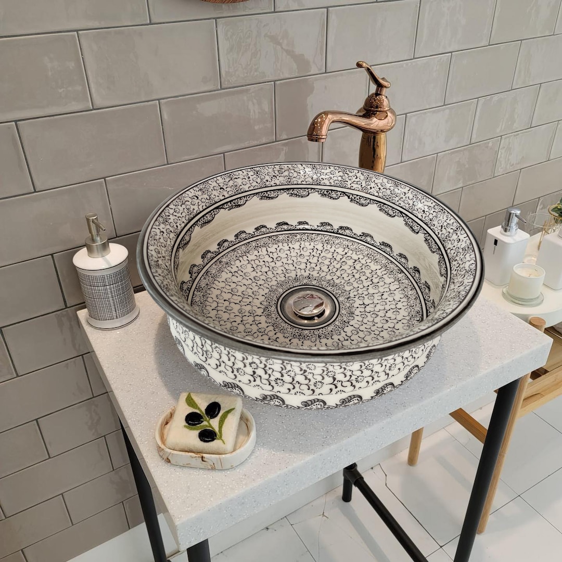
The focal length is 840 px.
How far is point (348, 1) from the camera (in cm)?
130.6
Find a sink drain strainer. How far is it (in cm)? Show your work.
Position in the image: (308, 307)
Edges: (277, 304), (339, 309)
Span in the image = sqrt((339 - 277)^2 + (309 - 304)^2) = 62 px
Physical span: about 8.3 cm
Distance = focal length * physical span / span in the image = 840 * 8.3 / 62 = 112.5 cm
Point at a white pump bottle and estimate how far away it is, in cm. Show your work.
Position in the image: (505, 247)
Edges: (493, 283), (516, 208)
Span in the image = sqrt((516 - 493)^2 + (283 - 208)^2) = 78 px
Physical span: about 15.0 cm
Distance = focal length * physical span / span in the image = 840 * 15.0 / 78 = 161.5 cm
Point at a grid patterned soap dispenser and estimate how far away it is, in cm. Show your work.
Position in the image: (105, 279)
Edges: (89, 213), (116, 327)
Span in the image = sqrt((116 - 89)^2 + (327 - 213)^2) = 117 px
Physical span: about 16.7 cm
Distance = focal length * physical span / span in the image = 840 * 16.7 / 117 = 119.9 cm
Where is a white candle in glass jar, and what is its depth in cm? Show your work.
Position in the image: (526, 281)
Edges: (514, 297), (537, 265)
Span in the image = sqrt((537 - 514)^2 + (297 - 265)^2) = 39 px
Physical span: about 7.4 cm
Distance = focal length * physical span / span in the image = 840 * 7.4 / 39 = 159.4 cm
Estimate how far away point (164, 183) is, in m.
1.296
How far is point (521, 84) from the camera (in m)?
1.613
